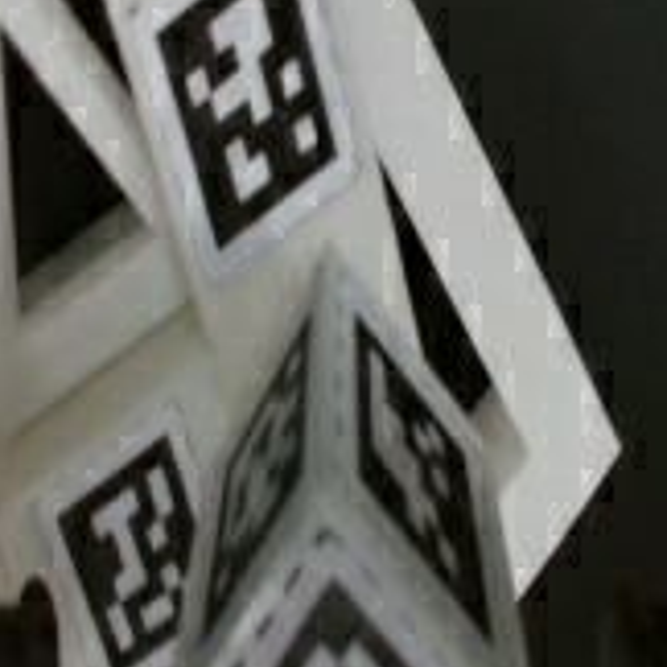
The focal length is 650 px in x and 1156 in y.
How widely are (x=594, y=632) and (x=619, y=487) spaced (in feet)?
0.11

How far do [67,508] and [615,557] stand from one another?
0.656 feet

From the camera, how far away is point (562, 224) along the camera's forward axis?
21.0cm

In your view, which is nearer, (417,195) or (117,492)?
(117,492)

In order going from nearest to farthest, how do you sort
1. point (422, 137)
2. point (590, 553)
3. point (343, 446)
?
point (343, 446) → point (422, 137) → point (590, 553)

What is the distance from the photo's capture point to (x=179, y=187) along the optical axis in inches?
3.72

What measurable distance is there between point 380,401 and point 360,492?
0.01 m

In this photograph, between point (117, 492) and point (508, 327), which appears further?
point (508, 327)

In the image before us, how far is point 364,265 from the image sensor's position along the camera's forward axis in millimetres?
101

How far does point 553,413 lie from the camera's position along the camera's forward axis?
19.0 cm

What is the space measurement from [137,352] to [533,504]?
0.13m

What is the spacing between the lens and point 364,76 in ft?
0.54

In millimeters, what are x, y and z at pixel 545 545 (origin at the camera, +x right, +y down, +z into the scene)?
(63, 35, 200)

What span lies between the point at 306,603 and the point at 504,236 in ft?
0.42

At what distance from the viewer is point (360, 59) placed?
0.16m

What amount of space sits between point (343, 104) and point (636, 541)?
189 mm

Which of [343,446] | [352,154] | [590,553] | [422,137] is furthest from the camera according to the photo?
[590,553]

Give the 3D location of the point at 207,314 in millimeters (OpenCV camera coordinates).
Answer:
(-19, -2, 99)

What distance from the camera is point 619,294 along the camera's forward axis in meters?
0.22

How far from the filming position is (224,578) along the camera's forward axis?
0.07 m

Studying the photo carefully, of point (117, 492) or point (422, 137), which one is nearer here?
point (117, 492)

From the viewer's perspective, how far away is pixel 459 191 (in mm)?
173

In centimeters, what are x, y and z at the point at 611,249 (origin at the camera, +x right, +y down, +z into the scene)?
(8.8, -1.5, 21.4)
